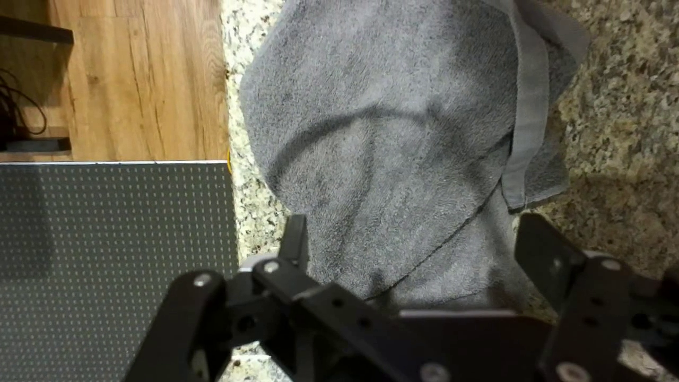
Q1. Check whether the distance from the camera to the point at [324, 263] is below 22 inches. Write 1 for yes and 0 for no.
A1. 1

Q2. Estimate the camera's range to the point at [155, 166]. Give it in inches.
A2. 49.9 inches

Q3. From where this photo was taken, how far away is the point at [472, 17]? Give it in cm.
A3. 28.9 centimeters

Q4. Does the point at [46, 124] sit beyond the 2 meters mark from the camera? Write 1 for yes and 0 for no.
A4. 0

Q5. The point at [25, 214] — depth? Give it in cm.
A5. 130.5 centimeters

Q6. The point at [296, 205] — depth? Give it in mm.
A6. 323 millimeters

